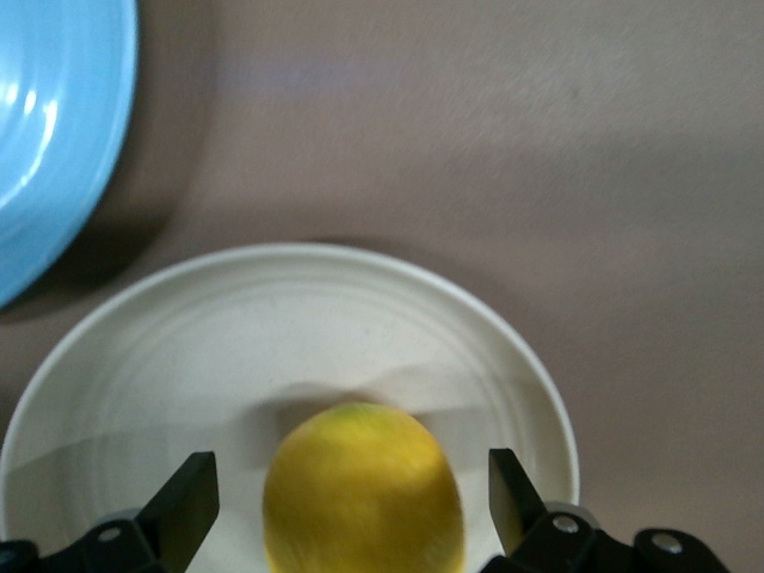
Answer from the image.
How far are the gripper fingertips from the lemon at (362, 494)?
The gap from the gripper tips to the lemon at (362, 494) is around 37 millimetres.
